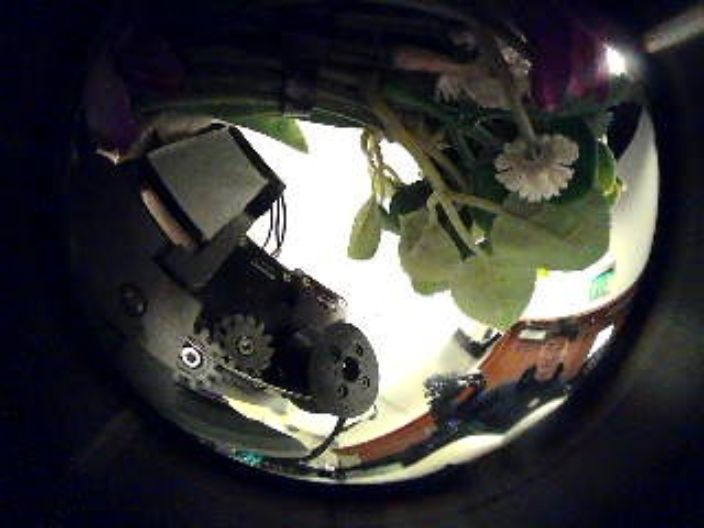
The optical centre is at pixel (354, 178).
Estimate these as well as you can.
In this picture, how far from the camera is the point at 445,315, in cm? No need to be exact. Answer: The z-distance from the camera to the point at 445,315 is 96 cm.
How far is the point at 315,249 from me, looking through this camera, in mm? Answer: From where the picture was taken, the point at 315,249 is about 1235 mm away.
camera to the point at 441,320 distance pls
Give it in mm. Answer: The depth of the point at 441,320 is 948 mm.
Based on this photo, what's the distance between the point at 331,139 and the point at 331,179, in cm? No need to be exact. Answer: As the crow flies, the point at 331,139 to the point at 331,179 is 47 cm.
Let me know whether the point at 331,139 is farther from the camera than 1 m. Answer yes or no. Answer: Yes
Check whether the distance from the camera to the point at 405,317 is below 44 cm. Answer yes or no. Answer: No
